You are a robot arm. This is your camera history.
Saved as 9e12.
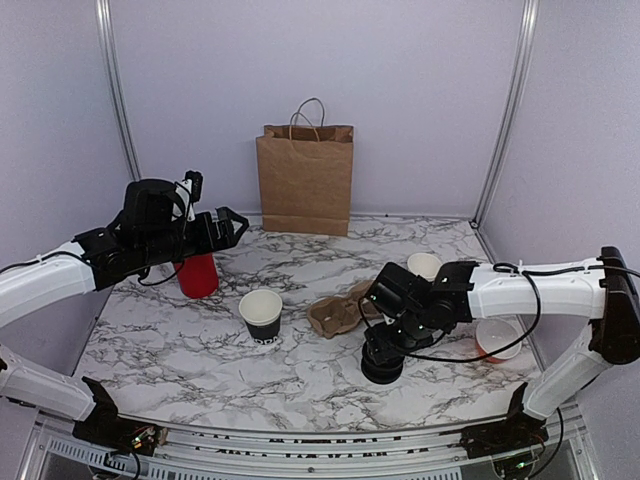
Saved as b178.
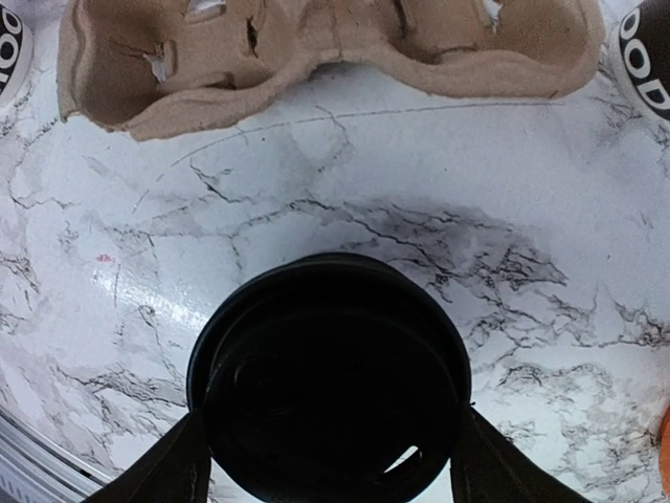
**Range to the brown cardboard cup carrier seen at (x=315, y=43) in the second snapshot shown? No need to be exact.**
110 millimeters

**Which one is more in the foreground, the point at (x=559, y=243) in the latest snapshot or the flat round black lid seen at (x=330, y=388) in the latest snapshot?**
The flat round black lid seen at (x=330, y=388) in the latest snapshot

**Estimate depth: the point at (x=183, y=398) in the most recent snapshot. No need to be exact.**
162 millimeters

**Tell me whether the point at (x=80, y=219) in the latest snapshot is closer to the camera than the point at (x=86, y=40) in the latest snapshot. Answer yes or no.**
No

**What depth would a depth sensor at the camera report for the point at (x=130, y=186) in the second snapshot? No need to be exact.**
151 millimeters

